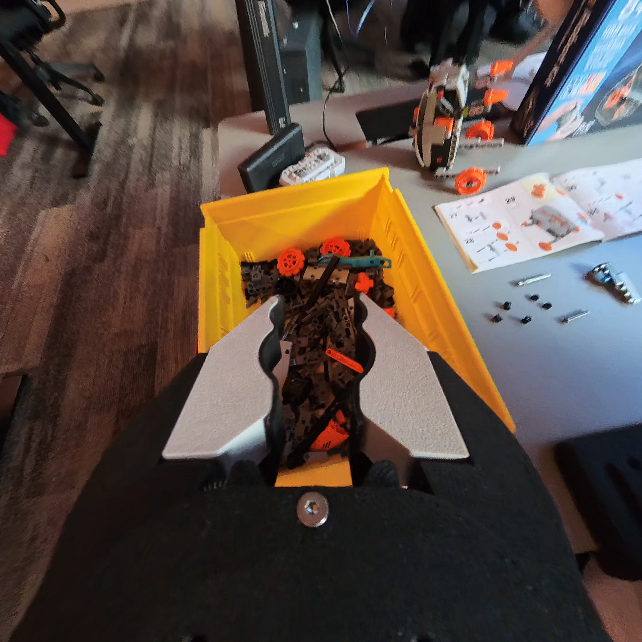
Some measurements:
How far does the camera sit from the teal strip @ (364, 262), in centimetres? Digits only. 33.5
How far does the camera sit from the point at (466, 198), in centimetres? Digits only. 40.6
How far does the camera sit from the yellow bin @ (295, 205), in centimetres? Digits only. 31.5
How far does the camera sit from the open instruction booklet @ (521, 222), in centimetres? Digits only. 37.4
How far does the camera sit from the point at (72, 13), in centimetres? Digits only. 293.8
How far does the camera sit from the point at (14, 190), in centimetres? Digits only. 165.6
